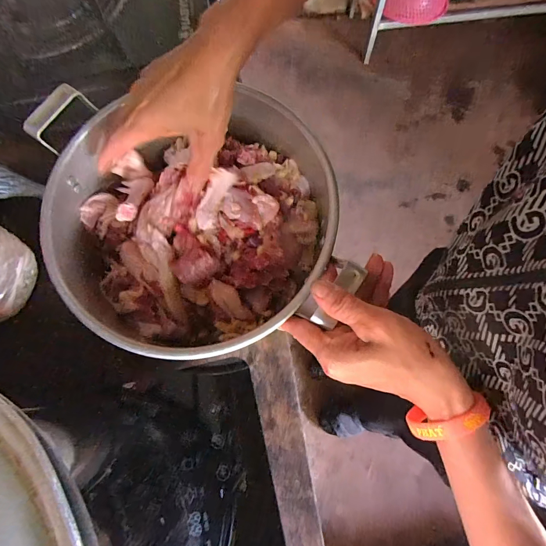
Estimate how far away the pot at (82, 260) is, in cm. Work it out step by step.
Endpoints: (39, 221), (339, 221)
Physical size ≈ 30.8 cm
Size in pixels = 339 - 39 = 300 px
Focal length ≈ 340 px
Depth = focal length * physical size / size in pixels = 340 * 30.8 / 300 = 34.9 cm
